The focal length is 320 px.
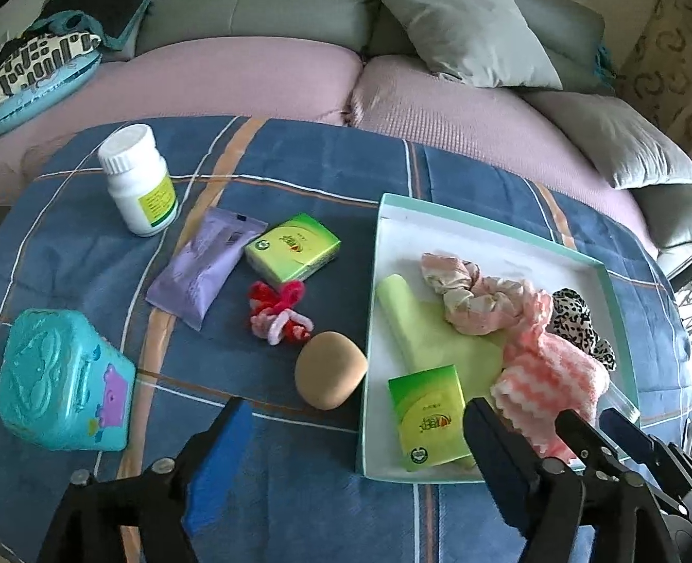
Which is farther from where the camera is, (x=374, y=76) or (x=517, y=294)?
(x=374, y=76)

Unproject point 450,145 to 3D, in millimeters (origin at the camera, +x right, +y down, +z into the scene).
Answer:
(158, -215, 439)

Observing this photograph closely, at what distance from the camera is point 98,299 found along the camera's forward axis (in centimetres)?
21.3

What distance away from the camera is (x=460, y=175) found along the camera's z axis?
0.372 metres

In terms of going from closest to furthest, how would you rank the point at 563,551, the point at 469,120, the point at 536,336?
1. the point at 563,551
2. the point at 536,336
3. the point at 469,120

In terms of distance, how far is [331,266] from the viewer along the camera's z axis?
0.265 metres

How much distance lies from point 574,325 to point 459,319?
116 mm

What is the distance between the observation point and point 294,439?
0.186m

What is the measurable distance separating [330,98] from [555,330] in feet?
1.633

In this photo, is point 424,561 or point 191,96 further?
point 191,96

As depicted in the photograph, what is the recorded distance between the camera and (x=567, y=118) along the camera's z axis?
0.553m

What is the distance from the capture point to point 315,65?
1.854 ft

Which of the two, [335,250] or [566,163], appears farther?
[566,163]

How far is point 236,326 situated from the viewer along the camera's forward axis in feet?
0.733

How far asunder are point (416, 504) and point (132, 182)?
326 millimetres

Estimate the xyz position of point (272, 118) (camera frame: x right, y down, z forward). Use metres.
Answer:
(-0.105, -0.235, 0.401)

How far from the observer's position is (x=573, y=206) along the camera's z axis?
0.405 meters

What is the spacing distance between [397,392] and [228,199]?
9.19 inches

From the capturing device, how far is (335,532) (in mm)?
153

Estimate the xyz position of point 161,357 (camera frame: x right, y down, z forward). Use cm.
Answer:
(-13.7, 5.2, 20.0)

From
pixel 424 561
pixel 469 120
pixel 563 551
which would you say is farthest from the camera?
pixel 469 120

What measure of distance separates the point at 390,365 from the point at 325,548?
5.44 inches

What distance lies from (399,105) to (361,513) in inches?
22.17
